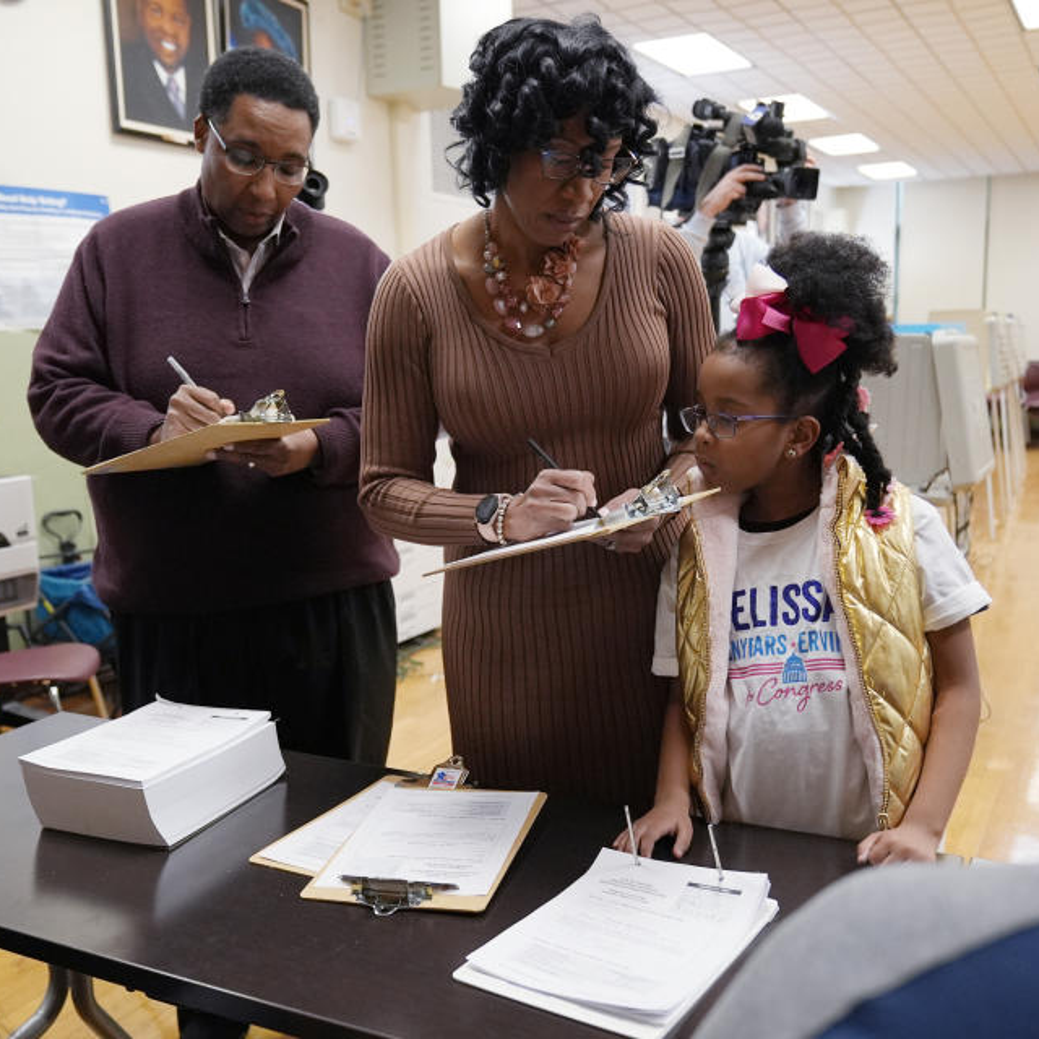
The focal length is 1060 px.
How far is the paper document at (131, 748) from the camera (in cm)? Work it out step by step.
Endpoints: (21, 757), (273, 725)
True span ≈ 32.3 cm
Span in the image = sqrt((273 - 21)^2 + (757 - 725)^2) = 254 px
Distance = focal length * true span / span in the image = 1060 * 32.3 / 254 = 134.8 cm
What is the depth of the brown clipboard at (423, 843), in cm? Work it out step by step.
Endpoints: (300, 895), (545, 795)
True span ≈ 27.3 cm
Span in the image = sqrt((545 - 300)^2 + (895 - 795)^2) = 265 px
Distance = focal length * true span / span in the image = 1060 * 27.3 / 265 = 109.2 cm
